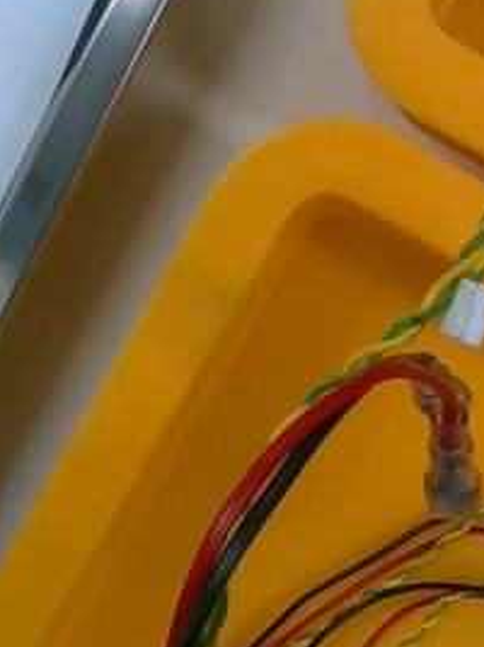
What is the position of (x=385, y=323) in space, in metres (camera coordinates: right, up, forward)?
(0.037, 0.000, 0.252)

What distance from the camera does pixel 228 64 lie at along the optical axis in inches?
9.86

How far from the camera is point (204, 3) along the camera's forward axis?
0.249 metres

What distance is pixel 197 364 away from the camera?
19.2 cm

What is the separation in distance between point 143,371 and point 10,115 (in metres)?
0.098

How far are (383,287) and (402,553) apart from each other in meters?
0.071

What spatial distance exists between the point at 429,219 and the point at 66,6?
120 mm

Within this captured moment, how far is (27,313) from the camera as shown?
0.872ft

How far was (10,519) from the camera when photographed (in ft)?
0.904

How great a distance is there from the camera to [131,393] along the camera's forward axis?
7.64 inches

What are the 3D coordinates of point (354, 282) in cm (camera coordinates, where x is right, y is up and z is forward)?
(2.9, 1.1, 25.1)

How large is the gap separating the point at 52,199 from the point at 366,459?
10.6cm

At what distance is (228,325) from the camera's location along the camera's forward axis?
0.192 m

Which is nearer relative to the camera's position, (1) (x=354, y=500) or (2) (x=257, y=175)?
(2) (x=257, y=175)

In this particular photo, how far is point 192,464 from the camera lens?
263 mm

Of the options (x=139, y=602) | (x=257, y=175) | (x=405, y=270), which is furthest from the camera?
(x=139, y=602)

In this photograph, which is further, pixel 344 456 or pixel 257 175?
pixel 344 456

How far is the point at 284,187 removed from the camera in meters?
0.184

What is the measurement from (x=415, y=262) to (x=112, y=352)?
8.5 centimetres

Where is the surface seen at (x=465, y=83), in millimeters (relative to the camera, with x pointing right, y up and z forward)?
(41, 44, 180)

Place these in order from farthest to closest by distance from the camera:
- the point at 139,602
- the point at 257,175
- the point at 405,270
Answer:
the point at 139,602 > the point at 405,270 > the point at 257,175

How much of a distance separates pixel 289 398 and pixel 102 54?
3.97 inches
